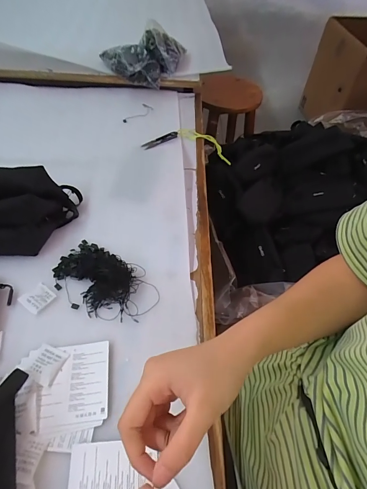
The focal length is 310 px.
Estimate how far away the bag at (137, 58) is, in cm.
78.3
